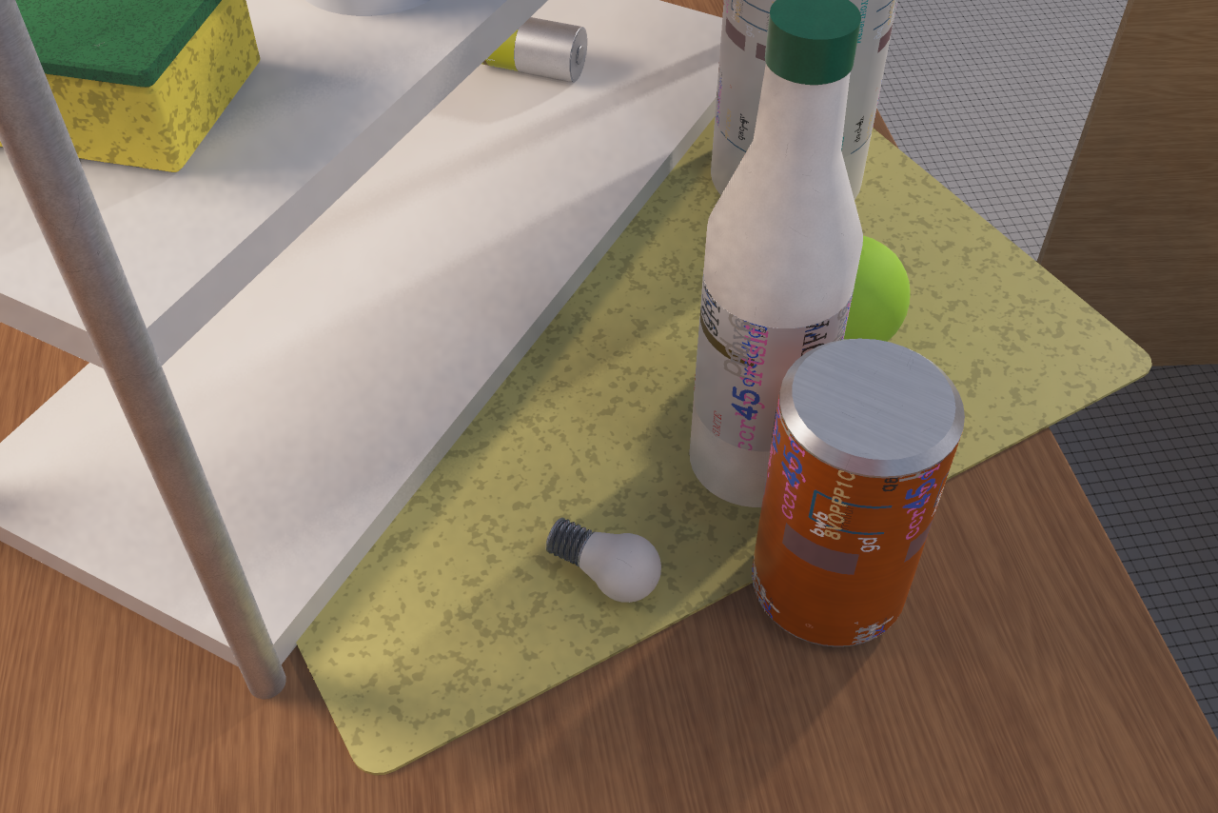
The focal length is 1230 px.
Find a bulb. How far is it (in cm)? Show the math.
Position in the image: (608, 559)
Edge pixels: (546, 549), (659, 575)
Size in the image = √((659 - 546)² + (575 - 549)²) = 116 px
Physical size ≈ 5.1 cm
Distance from the camera = focal length · physical size / size in the image = 1230 · 5.1 / 116 = 54.1 cm
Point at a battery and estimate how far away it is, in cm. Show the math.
Position in the image: (543, 49)
Edge pixels: (531, 73), (541, 19)
Size in the image = √((541 - 531)² + (73 - 19)²) = 55 px
Physical size ≈ 3.2 cm
Distance from the camera = focal length · physical size / size in the image = 1230 · 3.2 / 55 = 71.6 cm
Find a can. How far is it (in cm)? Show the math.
Position in the image: (852, 487)
Edge pixels: (768, 465), (932, 519)
Size in the image = √((932 - 768)² + (519 - 465)²) = 173 px
Physical size ≈ 6.3 cm
Distance from the camera = focal length · physical size / size in the image = 1230 · 6.3 / 173 = 44.8 cm
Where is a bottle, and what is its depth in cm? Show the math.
Position in the image: (776, 247)
Edge pixels: (706, 245), (860, 258)
Size in the image = √((860 - 706)² + (258 - 245)²) = 155 px
Physical size ≈ 5.8 cm
Distance from the camera = focal length · physical size / size in the image = 1230 · 5.8 / 155 = 46.0 cm
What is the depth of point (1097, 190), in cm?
157.6
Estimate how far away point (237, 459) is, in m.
0.558
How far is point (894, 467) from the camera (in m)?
0.420
